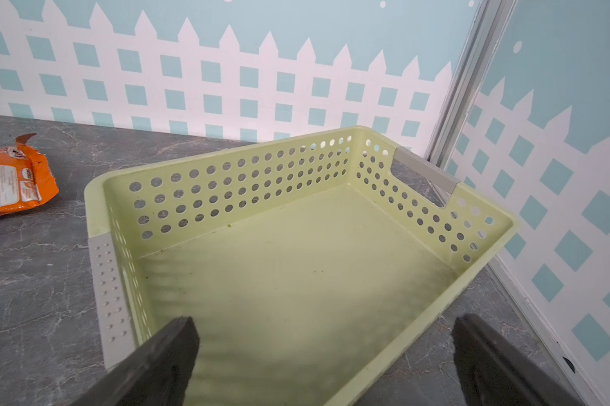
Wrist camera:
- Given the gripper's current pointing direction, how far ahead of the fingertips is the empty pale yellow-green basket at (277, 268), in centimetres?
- roughly 13.9 centimetres
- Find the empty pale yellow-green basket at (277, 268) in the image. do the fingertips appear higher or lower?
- lower
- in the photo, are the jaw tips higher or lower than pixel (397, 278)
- lower
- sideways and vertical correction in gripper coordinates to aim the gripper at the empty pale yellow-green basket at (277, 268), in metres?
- 0.047 metres to the left, 0.097 metres down
